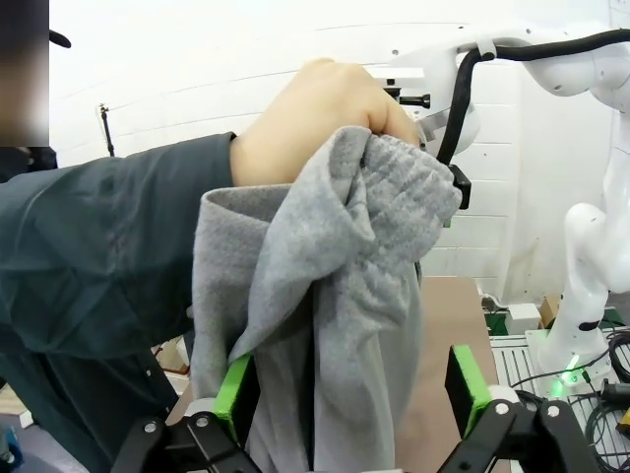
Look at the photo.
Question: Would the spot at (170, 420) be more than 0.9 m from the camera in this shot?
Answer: No

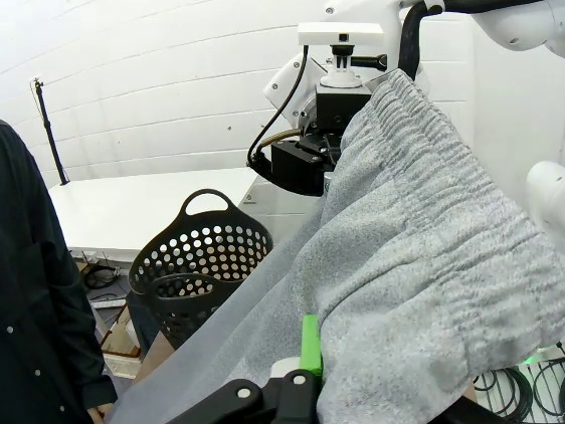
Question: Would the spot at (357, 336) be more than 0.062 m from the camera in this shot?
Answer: Yes

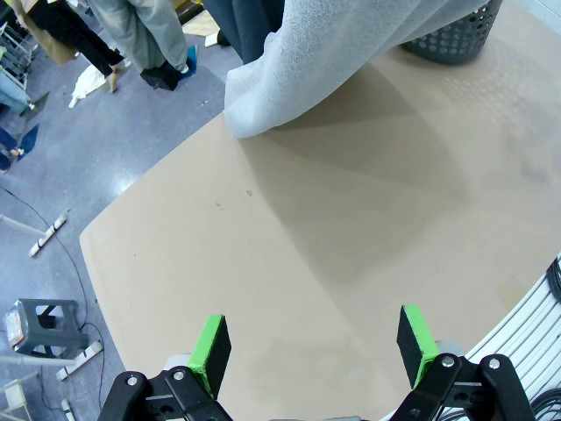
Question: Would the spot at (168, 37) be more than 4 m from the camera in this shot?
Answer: No

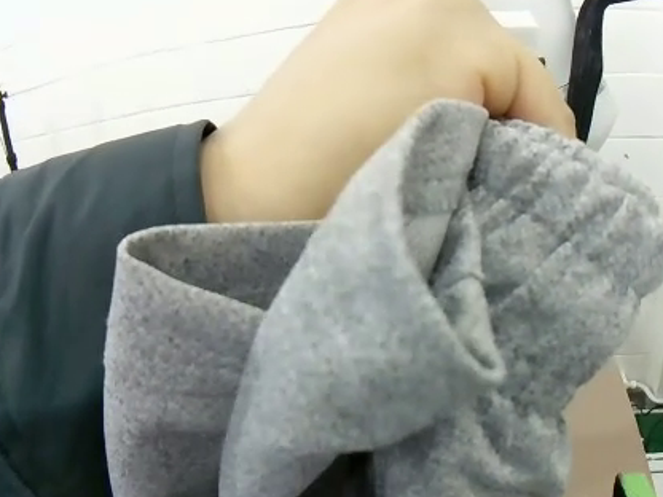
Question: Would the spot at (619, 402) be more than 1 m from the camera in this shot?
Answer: No

